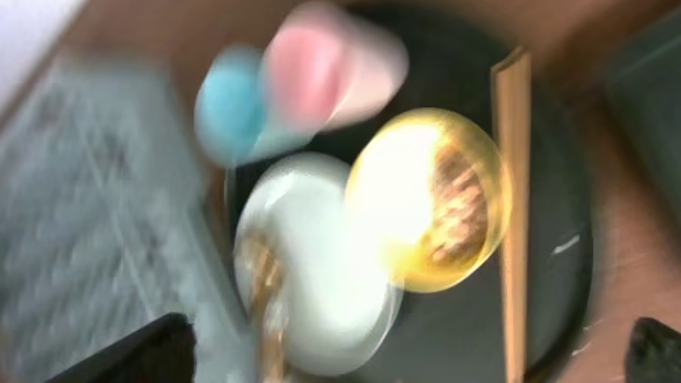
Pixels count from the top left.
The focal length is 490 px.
Could you estimate how far the round black tray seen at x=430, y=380 is from the fingertips of the gripper? A rough figure will do.
The separation between the fingertips and the round black tray measures 0.36 metres.

How far does the hand have to reach forward to get level with the yellow bowl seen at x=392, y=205? A rough figure will do.
The approach depth from the fingertips to the yellow bowl is about 0.27 metres.

Must the jaws be moved left so they line up with the yellow bowl?
Yes

